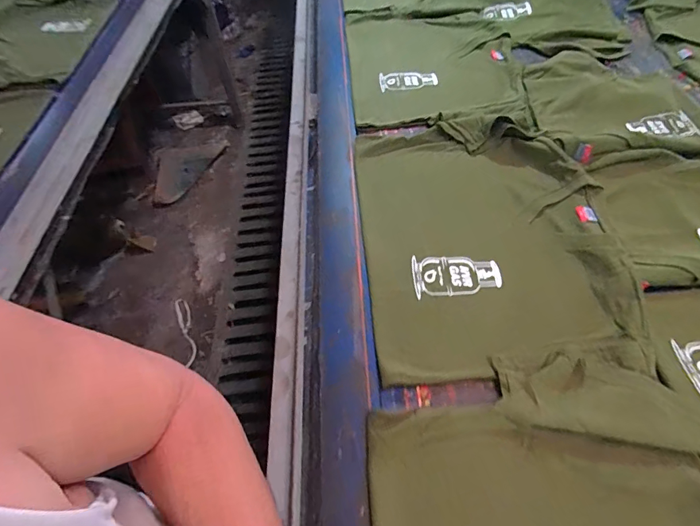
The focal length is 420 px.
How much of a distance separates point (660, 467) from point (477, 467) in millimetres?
190

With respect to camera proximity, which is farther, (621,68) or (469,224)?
(621,68)

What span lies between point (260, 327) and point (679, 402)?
4.468 feet

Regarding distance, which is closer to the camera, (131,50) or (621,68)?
(621,68)

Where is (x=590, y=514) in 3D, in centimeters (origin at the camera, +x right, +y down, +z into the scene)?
(25.0, 26.1, 43.3)

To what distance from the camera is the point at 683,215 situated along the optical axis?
648 millimetres

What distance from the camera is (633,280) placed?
557 mm

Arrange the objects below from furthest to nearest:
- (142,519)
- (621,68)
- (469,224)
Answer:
(621,68), (469,224), (142,519)

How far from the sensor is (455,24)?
103.0cm

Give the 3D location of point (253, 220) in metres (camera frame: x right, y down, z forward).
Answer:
(-0.458, -0.200, 1.970)

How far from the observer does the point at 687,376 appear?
51.0cm

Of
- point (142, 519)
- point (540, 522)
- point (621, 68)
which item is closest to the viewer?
point (142, 519)

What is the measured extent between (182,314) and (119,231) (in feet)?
1.741

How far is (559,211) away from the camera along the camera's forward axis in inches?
26.22

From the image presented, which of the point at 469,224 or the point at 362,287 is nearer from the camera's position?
the point at 362,287

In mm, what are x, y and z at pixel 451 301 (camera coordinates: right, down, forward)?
(145, 54, 593)

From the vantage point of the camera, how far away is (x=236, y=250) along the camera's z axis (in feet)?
6.074

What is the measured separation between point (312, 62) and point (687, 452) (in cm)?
100.8

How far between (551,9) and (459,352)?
3.177ft

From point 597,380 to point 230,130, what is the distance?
7.199 feet

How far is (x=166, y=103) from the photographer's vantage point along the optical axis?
2417 mm

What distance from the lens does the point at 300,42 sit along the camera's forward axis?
108.2 cm

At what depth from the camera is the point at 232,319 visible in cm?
165.7
